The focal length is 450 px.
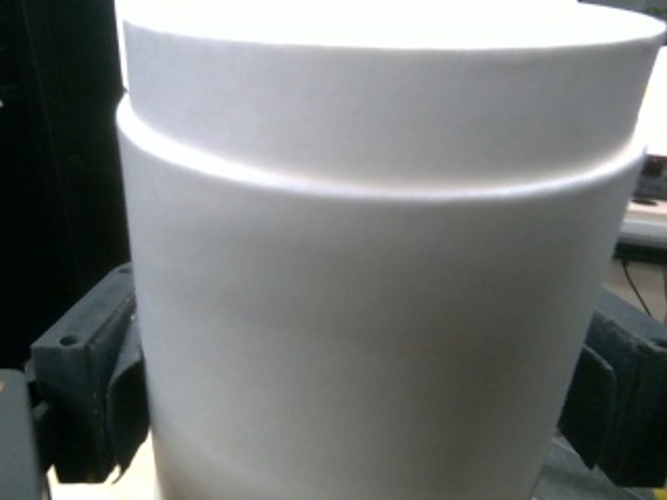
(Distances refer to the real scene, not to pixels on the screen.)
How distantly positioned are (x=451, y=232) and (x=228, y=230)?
0.021 meters

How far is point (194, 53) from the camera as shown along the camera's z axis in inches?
1.54

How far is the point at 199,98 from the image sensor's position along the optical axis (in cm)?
4.1

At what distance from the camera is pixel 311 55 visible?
3.6cm

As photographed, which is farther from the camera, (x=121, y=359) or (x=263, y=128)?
(x=121, y=359)

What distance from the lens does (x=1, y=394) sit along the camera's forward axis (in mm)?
57

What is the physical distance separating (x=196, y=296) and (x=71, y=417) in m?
0.035

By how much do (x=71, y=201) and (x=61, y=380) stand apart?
122.5cm

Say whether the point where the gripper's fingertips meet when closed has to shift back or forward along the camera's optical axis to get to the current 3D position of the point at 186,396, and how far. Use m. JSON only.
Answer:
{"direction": "back", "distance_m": 0.056}

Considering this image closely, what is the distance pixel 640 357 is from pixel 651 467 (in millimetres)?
20

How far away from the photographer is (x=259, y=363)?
49 millimetres

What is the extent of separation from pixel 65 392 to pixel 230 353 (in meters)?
0.032

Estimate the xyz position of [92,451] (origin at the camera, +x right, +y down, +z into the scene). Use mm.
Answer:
(-37, 31, 66)

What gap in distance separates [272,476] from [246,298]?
25 millimetres

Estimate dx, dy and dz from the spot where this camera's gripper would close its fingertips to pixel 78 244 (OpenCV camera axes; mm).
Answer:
(-722, -21, 1110)

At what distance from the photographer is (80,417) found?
64mm

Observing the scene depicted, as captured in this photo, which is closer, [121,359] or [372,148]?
[372,148]

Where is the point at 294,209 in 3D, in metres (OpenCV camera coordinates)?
(-0.004, -0.004, 0.041)

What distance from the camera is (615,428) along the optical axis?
0.248 ft

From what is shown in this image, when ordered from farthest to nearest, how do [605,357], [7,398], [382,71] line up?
[605,357]
[7,398]
[382,71]

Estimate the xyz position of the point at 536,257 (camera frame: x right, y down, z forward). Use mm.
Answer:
(20, 1, 46)

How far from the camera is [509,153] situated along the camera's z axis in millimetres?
41

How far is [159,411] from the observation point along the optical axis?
0.210 feet

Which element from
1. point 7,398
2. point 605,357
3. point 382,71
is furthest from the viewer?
point 605,357

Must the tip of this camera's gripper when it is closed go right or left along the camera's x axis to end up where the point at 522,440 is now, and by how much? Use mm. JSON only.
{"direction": "right", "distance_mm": 25}

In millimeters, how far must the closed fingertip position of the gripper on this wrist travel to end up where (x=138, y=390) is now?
55
